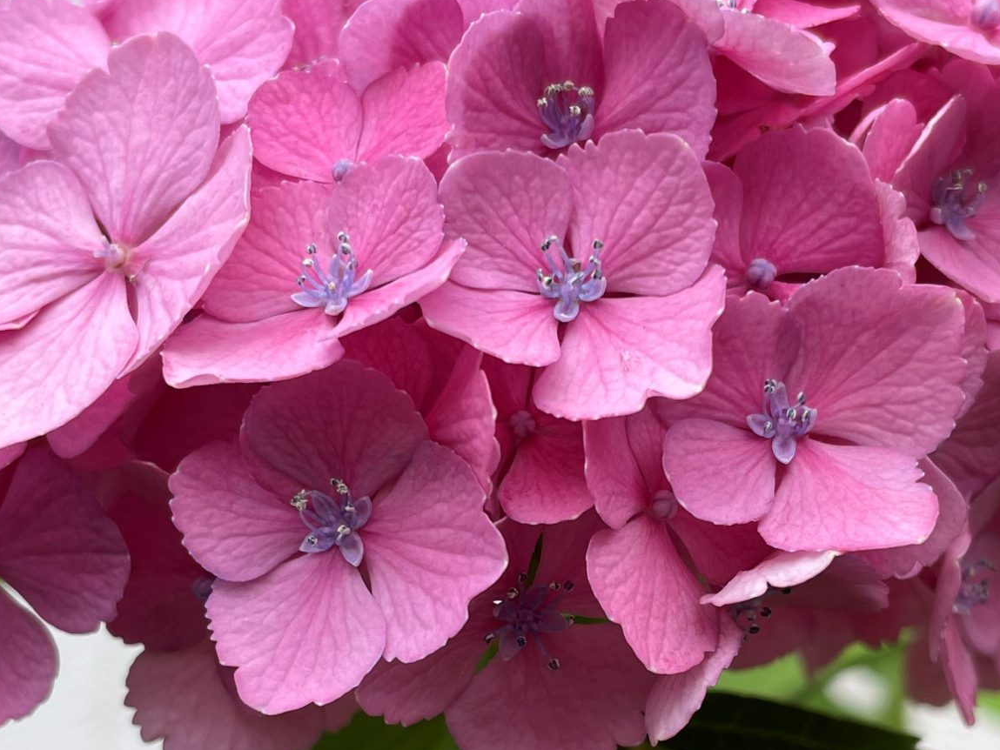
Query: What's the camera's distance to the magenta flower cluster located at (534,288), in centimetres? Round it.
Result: 25 centimetres.
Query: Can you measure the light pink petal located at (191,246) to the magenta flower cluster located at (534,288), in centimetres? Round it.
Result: 4 centimetres.
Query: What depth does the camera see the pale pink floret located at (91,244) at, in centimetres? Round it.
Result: 26 centimetres.
